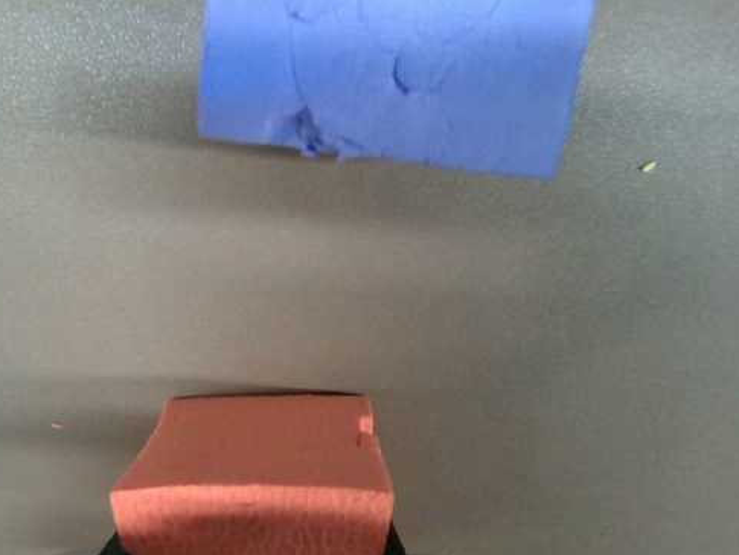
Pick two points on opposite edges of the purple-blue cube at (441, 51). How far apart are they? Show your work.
True span ~ 6.1 cm
Opposite edges: (201, 28), (581, 65)
Apparent span = sqrt((581 - 201)**2 + (65 - 28)**2) = 382 px
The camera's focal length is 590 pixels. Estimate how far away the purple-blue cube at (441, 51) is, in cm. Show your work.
Distance from the camera = focal length * true span / apparent span = 590 * 6.1 / 382 = 9.4 cm
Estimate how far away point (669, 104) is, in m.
0.154
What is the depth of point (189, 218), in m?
0.159
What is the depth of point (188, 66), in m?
0.146
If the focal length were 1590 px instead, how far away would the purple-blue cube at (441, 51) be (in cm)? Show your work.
Distance from the camera = focal length * true span / apparent span = 1590 * 6.1 / 382 = 25.4 cm
